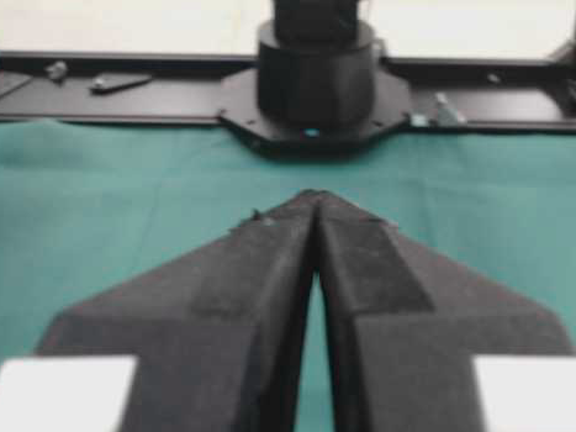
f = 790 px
camera-nearest of the spot at <47, 357> and the spot at <512, 27>: The spot at <47, 357>.
camera-nearest of the spot at <26, 130> and the spot at <444, 9>: The spot at <26, 130>.
camera-nearest of the spot at <61, 193> and the spot at <428, 5>: The spot at <61, 193>.
